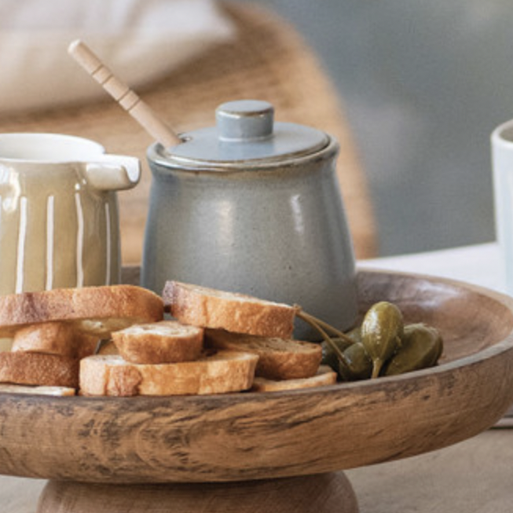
### What is the direct line distance between the honey jar lid near 242,141 and the stack of bread slices near 140,344?
A. 229mm B. 69mm C. 103mm D. 154mm
D. 154mm

### Tell me if the wooden honey dipper near 123,95 is nearer to the camera than 700mm.
A. No B. Yes
A. No

### the depth at the stack of bread slices near 140,344?
A. 886mm B. 424mm
A. 886mm

